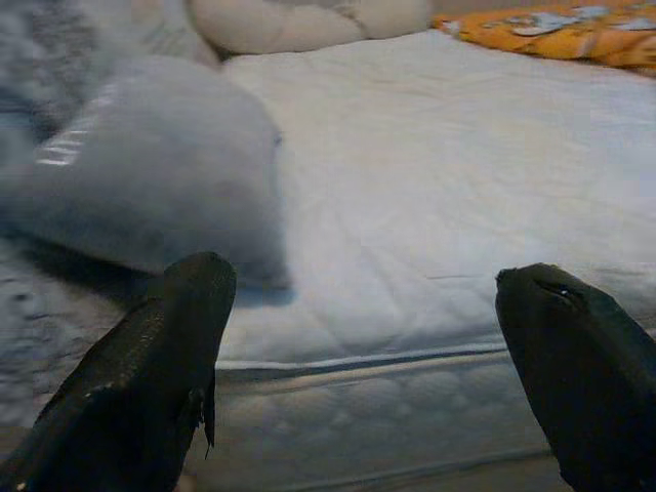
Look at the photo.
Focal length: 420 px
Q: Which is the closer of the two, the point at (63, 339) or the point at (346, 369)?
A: the point at (63, 339)
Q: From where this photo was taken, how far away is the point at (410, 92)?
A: 36.2 inches
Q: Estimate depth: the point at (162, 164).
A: 15.0 inches
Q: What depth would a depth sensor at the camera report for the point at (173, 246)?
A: 15.3 inches
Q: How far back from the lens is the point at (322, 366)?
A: 17.8 inches
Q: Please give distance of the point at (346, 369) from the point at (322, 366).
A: 1.1 inches
